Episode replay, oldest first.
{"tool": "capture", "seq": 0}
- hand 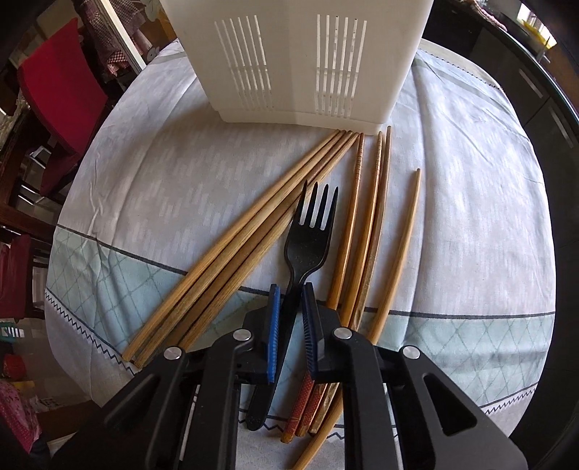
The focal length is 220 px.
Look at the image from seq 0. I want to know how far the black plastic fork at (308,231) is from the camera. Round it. 5 inches
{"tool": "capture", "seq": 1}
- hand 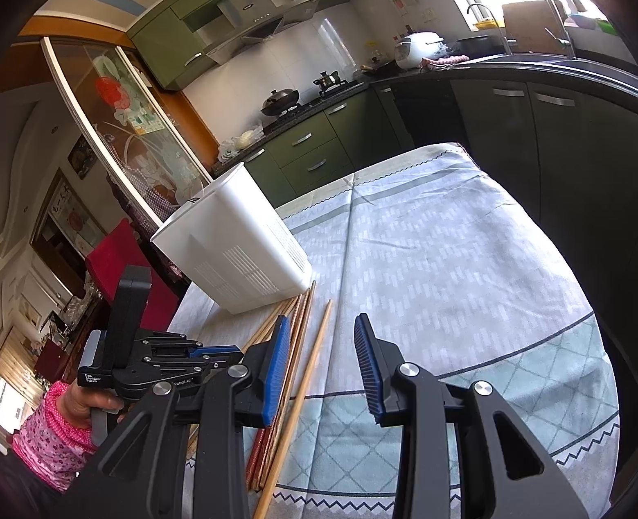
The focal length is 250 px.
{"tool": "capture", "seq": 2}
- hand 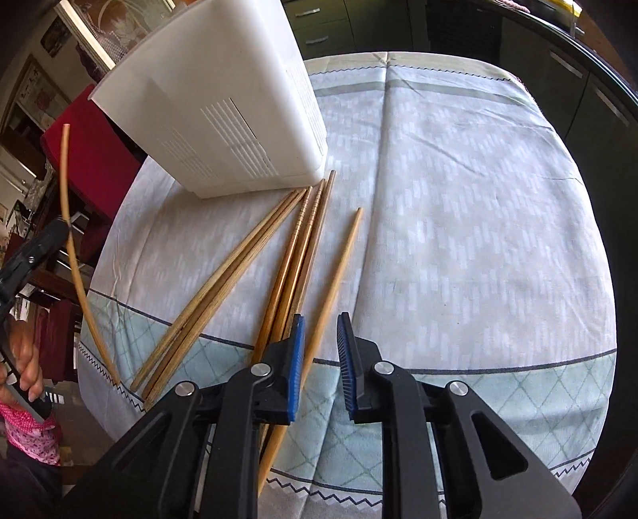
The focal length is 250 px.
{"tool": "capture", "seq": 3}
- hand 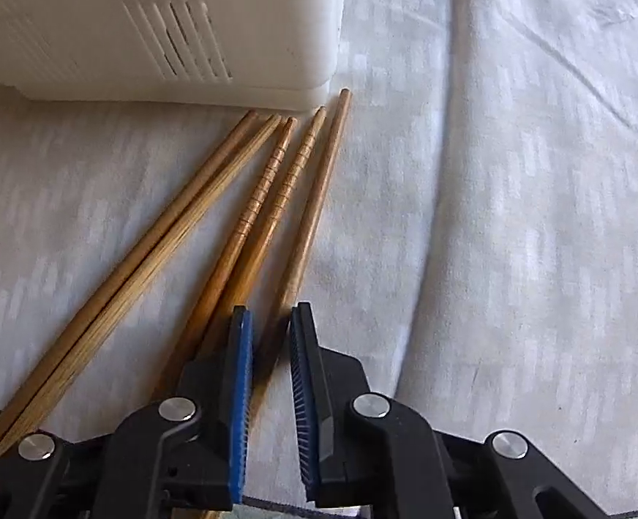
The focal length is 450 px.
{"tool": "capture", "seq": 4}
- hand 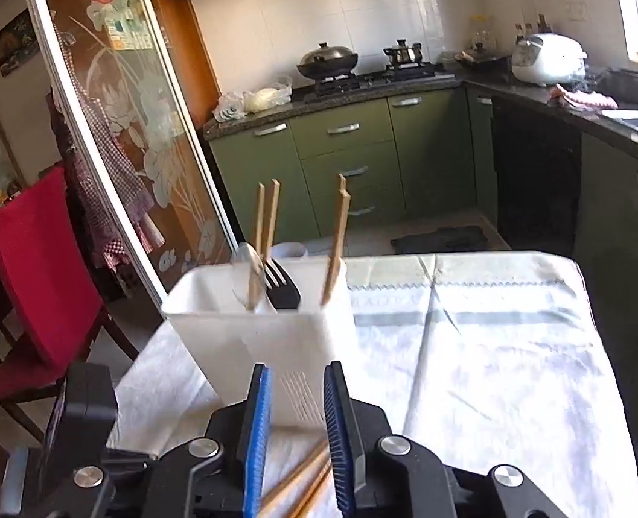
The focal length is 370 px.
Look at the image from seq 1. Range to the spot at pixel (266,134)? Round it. 65 inches
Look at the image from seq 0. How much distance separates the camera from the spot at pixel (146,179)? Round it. 6 inches
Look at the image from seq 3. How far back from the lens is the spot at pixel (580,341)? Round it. 5 inches
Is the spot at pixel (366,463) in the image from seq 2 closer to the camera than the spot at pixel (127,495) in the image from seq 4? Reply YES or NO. NO
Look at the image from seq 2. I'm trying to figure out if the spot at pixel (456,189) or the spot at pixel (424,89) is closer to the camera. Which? the spot at pixel (456,189)
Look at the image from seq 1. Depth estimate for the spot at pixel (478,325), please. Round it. 6 inches
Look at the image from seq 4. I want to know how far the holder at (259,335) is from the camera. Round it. 10 inches
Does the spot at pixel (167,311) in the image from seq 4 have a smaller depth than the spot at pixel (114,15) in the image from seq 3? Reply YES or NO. NO
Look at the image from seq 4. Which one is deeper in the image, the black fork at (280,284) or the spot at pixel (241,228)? the spot at pixel (241,228)
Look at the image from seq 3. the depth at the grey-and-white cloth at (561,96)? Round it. 6 inches
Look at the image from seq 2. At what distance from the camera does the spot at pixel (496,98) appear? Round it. 7 inches
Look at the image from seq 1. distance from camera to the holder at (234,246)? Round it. 10 inches
